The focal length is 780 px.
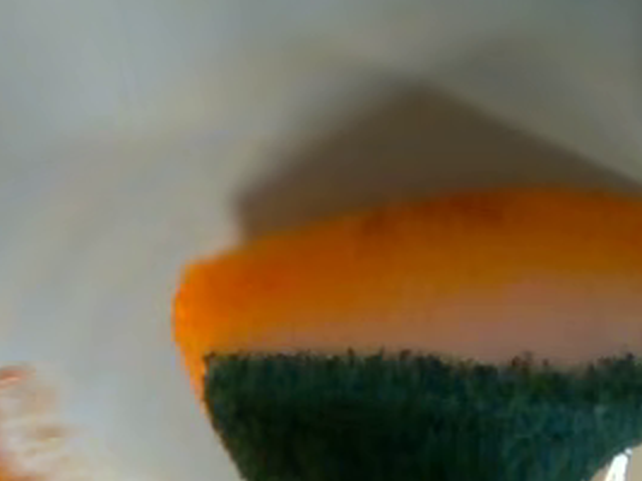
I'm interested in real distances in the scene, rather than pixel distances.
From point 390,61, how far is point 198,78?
20 mm

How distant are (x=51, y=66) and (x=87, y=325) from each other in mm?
28

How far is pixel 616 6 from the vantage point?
78 millimetres

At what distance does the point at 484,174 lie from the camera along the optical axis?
8.3 centimetres

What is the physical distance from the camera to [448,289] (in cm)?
7.7

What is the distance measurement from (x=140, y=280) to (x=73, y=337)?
11mm

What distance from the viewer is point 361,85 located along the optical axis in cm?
8.1

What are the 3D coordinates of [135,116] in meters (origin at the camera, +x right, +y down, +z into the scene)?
(-0.018, -0.013, 0.083)

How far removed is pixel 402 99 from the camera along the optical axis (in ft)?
0.266

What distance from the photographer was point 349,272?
8.0 cm

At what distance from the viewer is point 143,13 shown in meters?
0.080

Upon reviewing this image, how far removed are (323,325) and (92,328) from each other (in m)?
0.028

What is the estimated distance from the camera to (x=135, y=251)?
8.7 centimetres

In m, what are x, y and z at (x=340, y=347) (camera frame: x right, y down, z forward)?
(0.002, 0.010, 0.077)

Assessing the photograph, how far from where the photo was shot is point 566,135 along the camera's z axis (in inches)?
3.20

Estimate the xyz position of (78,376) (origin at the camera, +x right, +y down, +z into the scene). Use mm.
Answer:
(-27, 15, 92)

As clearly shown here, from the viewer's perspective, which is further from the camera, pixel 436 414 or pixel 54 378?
pixel 54 378

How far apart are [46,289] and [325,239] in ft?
0.102

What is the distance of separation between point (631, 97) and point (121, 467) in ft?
0.236
